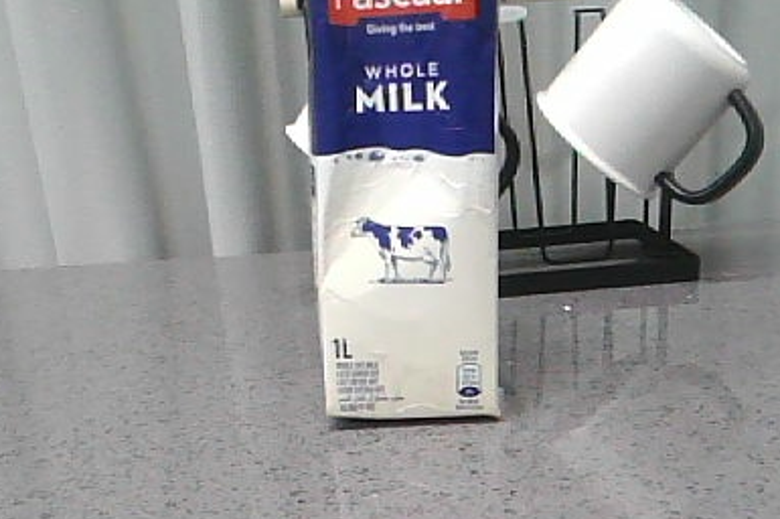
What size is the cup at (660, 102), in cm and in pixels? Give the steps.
True span ≈ 11.5 cm
Opposite edges: (587, 40), (745, 174)
Span in pixels = √((745 - 587)² + (174 - 40)²) = 207 px
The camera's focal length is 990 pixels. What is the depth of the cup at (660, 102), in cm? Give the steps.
Distance from the camera = focal length × true span / span in pixels = 990 × 11.5 / 207 = 55.0 cm
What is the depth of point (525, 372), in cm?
47.8
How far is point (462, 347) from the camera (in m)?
0.407
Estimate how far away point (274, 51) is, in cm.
72.1
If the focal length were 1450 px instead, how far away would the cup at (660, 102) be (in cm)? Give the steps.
Distance from the camera = focal length × true span / span in pixels = 1450 × 11.5 / 207 = 80.6 cm
